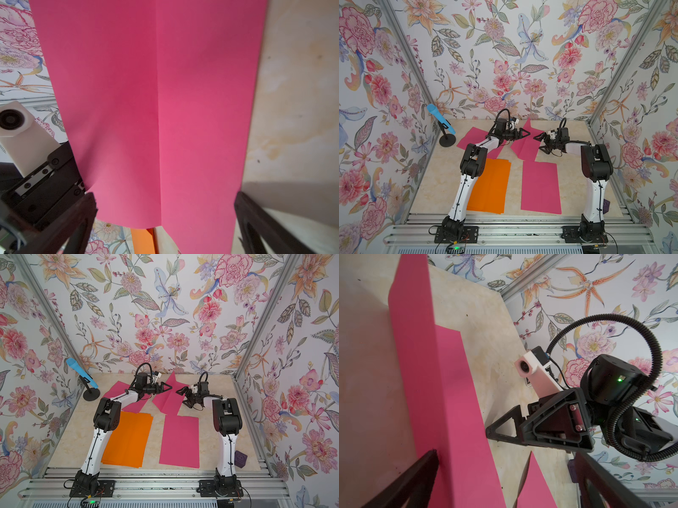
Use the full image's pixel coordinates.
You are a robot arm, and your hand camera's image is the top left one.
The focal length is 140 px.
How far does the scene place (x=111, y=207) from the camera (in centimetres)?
19.4

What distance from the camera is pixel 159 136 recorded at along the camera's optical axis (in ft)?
0.52

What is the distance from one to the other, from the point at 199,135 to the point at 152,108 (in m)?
0.06

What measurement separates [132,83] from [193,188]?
0.11 meters

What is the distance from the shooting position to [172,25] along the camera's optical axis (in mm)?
109

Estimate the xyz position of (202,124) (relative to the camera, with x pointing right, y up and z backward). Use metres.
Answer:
(0.026, 0.002, -0.111)

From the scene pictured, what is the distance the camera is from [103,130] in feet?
0.50

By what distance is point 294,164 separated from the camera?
69 mm

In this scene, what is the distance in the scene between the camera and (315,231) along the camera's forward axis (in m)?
0.07

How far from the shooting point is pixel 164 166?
16.8cm

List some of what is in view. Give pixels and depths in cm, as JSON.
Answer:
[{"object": "creased pink paper", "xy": [157, 110], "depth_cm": 14.9}]

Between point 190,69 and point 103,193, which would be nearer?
point 190,69

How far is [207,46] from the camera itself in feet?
0.30

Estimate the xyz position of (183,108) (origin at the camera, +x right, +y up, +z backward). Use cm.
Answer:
(1.2, 1.5, -12.4)

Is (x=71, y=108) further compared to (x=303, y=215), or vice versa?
(x=71, y=108)

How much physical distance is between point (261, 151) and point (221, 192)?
46 millimetres

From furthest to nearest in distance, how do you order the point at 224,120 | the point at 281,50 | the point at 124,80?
the point at 124,80 > the point at 224,120 > the point at 281,50
